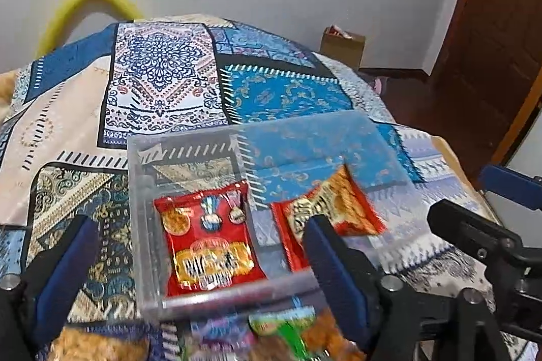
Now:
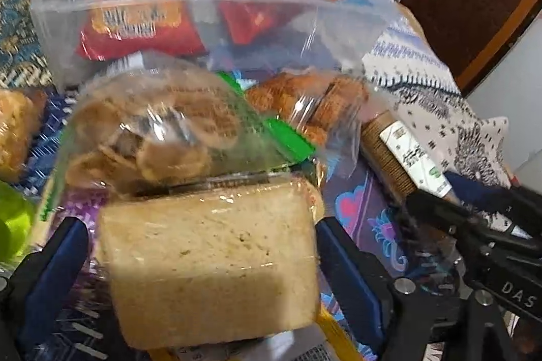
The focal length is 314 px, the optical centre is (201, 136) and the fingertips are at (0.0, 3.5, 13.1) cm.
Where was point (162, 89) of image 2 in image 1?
out of view
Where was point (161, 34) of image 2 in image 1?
[236, 282]
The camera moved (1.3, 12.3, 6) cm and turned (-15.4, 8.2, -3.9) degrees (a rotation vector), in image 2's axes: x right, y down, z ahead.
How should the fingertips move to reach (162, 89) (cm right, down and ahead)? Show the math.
Same point in image 1: out of view, so can't triangulate
Depth ≈ 12.2 cm
Right of the camera = (x - centre x) × depth / focal length = (162 - 201) × 12.2 / 314 = -1.5 cm
Down from the camera = (y - centre y) × depth / focal length = (89 - 136) × 12.2 / 314 = -1.8 cm
From the fingertips = (right, down, depth) - fingertips = (-1.5, -1.8, 12.2) - (0.0, 3.5, 13.1) = (-1.5, -5.3, -0.9) cm
Between the fingers? no
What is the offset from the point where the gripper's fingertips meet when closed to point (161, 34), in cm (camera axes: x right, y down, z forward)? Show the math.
Same point in image 1: (236, 282)
Lens distortion: too large to triangulate
Depth ≈ 17.8 cm
Right of the camera ≈ -2.4 cm
Down from the camera ≈ -6.0 cm
From the fingertips = (right, down, depth) - fingertips = (-2.4, -6.0, 17.8) - (0.0, 3.5, 13.1) = (-2.4, -9.5, 4.7) cm
Between the fingers? no
